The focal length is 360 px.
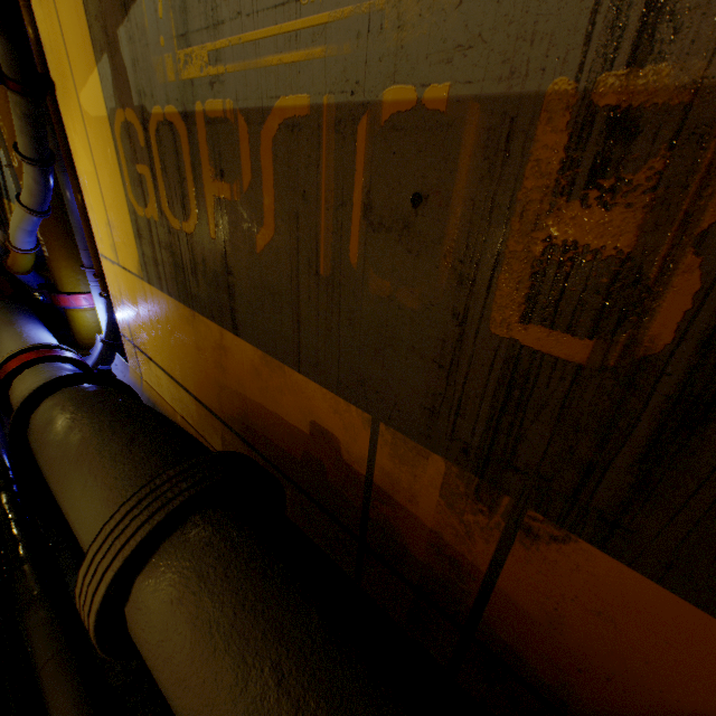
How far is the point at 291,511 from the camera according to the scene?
9.87ft

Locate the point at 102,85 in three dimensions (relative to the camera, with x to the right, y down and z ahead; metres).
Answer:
(-2.04, -2.17, 2.85)

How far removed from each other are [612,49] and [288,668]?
1993 millimetres

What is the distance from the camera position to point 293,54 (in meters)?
1.53

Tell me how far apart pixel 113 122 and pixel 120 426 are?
8.36ft

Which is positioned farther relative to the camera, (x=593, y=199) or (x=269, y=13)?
(x=269, y=13)

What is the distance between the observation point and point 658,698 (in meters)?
1.34

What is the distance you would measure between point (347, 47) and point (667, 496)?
191 centimetres

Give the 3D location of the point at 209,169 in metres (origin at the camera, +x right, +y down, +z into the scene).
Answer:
(-0.92, -1.17, 2.22)

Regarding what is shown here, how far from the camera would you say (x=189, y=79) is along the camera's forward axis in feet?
6.79

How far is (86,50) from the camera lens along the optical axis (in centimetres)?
284

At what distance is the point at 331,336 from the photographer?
194cm

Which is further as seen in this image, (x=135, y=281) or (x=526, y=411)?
(x=135, y=281)

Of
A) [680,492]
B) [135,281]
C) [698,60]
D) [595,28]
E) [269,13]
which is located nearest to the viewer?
[698,60]

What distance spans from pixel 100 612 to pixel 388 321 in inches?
64.2

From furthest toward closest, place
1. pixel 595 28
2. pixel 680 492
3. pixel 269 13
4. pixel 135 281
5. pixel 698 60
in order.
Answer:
pixel 135 281 > pixel 269 13 > pixel 680 492 > pixel 595 28 > pixel 698 60

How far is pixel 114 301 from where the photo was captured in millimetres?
4582

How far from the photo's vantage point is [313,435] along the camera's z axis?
2389mm

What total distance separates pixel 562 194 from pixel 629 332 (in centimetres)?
45

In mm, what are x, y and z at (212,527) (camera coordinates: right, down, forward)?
(-616, 715, 1511)

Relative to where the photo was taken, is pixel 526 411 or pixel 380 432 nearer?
pixel 526 411

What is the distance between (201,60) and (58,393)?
8.83 ft

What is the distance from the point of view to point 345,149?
1.50 meters
